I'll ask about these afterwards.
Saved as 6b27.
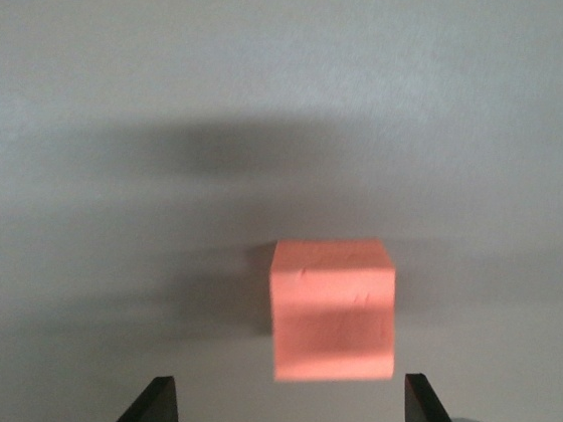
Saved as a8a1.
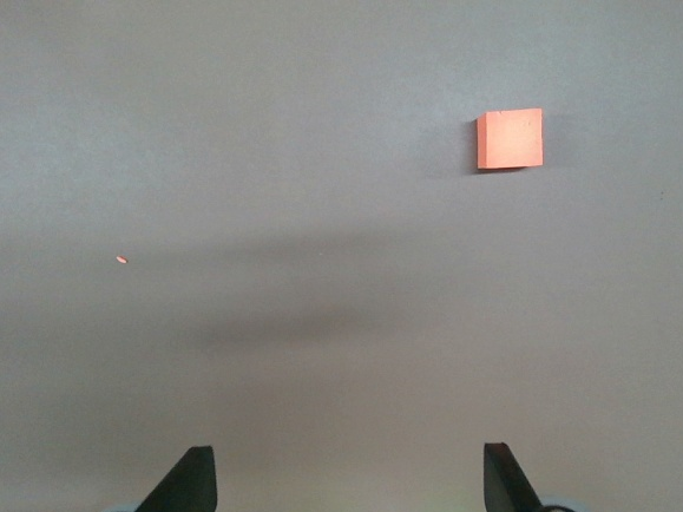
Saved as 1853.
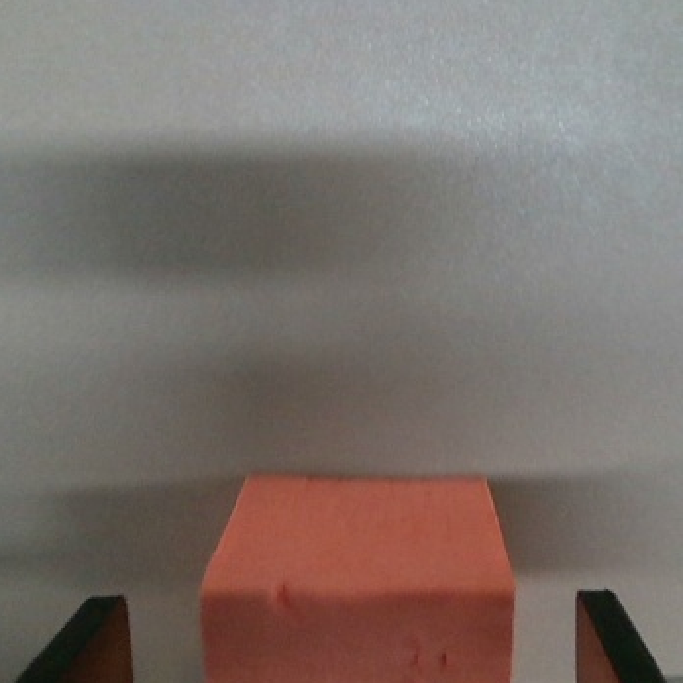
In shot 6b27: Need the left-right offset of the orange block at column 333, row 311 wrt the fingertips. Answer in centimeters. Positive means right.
1.9
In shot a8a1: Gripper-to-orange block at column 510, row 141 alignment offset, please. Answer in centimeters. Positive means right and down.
(15.7, -17.8)
